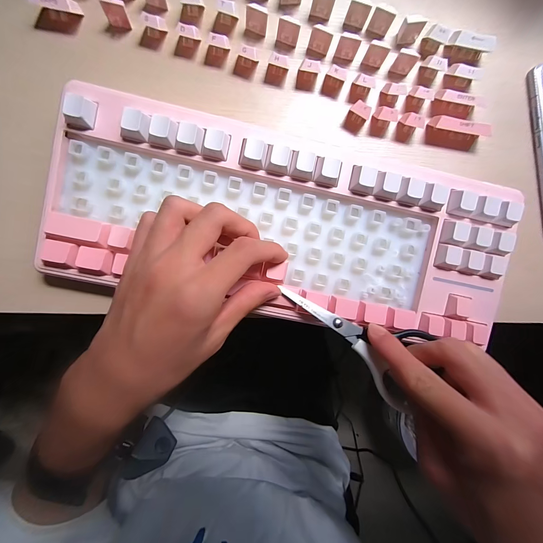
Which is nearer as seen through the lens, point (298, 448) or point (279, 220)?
point (279, 220)

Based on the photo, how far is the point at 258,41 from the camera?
22.7cm

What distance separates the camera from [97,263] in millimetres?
185

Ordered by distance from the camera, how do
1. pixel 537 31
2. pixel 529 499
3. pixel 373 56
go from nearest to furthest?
pixel 529 499 → pixel 373 56 → pixel 537 31

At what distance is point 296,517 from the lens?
0.26 meters

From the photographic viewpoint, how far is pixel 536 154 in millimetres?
241

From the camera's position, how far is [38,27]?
211mm

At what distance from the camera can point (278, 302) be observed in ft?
0.66

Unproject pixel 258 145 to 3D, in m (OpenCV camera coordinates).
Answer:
(-0.009, -0.088, 0.187)

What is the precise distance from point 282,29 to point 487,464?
0.32 metres

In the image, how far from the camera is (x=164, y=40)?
8.66 inches

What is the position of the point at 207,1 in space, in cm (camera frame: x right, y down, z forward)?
(-5.4, -22.6, 22.3)

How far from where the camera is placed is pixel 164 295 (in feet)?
0.47

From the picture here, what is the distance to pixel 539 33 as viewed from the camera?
0.820 feet

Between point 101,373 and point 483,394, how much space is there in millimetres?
218

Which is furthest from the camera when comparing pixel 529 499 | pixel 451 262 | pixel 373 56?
pixel 373 56

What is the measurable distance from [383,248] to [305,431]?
309mm

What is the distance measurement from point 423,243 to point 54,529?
0.39m

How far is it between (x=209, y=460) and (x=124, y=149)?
1.227 ft

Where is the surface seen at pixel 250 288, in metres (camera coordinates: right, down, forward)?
(-0.015, 0.012, 0.182)

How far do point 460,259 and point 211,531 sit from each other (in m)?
0.32

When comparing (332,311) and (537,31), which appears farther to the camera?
(537,31)

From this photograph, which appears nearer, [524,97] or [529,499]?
[529,499]
